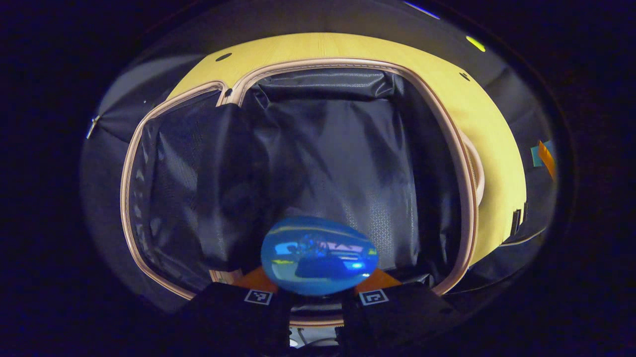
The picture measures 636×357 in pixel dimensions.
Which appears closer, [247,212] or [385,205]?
[247,212]

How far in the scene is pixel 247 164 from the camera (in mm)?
153

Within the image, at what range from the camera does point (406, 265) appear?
0.166 metres

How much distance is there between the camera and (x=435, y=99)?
12.9cm

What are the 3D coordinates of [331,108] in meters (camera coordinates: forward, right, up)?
(0.198, 0.014, 0.114)

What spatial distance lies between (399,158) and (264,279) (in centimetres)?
20.0

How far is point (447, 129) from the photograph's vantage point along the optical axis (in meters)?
0.122

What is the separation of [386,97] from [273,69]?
165 millimetres

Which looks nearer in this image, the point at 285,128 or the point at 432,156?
the point at 432,156

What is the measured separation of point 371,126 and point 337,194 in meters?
0.110

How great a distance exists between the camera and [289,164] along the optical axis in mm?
184

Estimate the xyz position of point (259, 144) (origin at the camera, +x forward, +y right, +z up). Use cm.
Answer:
(17.7, -7.4, 5.0)

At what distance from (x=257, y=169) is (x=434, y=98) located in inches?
9.08

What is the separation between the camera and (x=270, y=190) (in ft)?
0.589

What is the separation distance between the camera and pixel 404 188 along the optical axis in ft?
0.591

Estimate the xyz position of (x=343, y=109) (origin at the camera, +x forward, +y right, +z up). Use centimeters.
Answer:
(19.8, 3.0, 11.2)

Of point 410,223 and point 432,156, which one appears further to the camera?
point 410,223

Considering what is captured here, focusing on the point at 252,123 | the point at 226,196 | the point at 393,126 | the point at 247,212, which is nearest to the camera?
the point at 226,196

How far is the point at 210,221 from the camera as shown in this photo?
0.103 meters

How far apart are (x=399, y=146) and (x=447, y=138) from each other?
69 millimetres

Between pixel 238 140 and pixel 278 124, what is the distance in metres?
0.072

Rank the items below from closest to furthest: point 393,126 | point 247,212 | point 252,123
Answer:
point 247,212
point 252,123
point 393,126

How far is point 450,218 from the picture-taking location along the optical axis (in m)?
0.130
